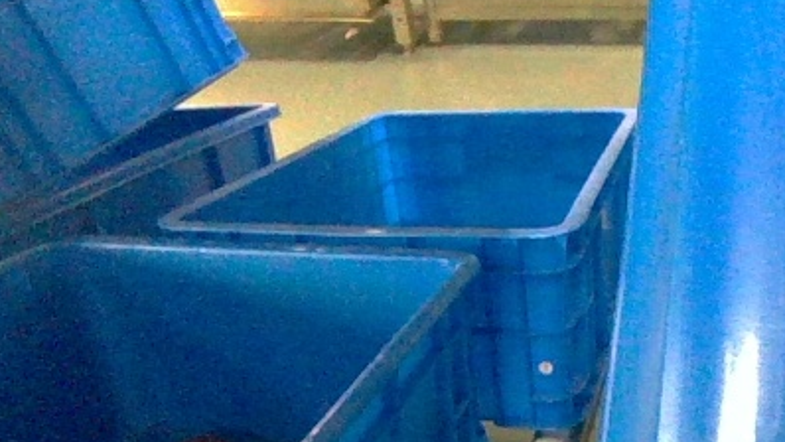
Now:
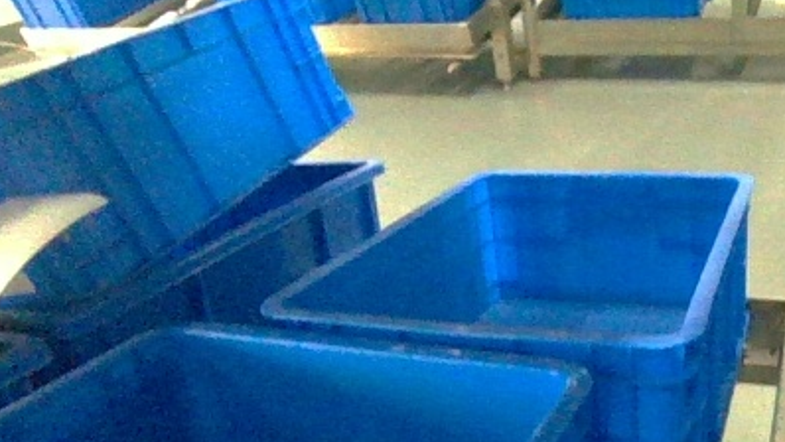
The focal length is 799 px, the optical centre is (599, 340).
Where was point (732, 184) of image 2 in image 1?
[618, 117]
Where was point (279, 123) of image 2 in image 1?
[167, 58]
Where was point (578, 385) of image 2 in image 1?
[467, 267]
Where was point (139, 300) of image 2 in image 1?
[28, 224]
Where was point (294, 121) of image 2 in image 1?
[184, 58]
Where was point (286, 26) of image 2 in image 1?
out of view
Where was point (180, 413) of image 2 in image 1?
[78, 327]
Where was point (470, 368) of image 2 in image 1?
[365, 260]
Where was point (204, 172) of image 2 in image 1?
[91, 102]
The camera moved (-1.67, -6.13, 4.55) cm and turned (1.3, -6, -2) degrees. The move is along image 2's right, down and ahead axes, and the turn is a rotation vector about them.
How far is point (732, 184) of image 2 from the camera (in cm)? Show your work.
In image 1: (618, 117)
Lens distortion: small
With the camera's turn undone = (618, 117) rotated by (-1.3, 6, 2) degrees = (709, 137)
Shift in y = 137 − 184 = -47 px
Pixels from centre = 137 − 340 = -203 px
Depth = (focal length × move down − pixels from centre × move ahead) / shift = (799 × (-6.13) − (-203) × 4.55) / (-47) = (-4897.87 − (-923.65)) / (-47) = -3974.22 / (-47) = 84.6 cm
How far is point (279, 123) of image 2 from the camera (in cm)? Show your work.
In image 1: (167, 58)
Lens distortion: small
With the camera's turn undone = (167, 58) rotated by (-1.3, 6, 2) degrees = (281, 79)
Shift in y = 79 − 123 = -44 px
Pixels from centre = 79 − 340 = -261 px
Depth = (focal length × move down − pixels from centre × move ahead) / shift = (799 × (-6.13) − (-261) × 4.55) / (-44) = (-4897.87 − (-1187.55)) / (-44) = -3710.32 / (-44) = 84.3 cm
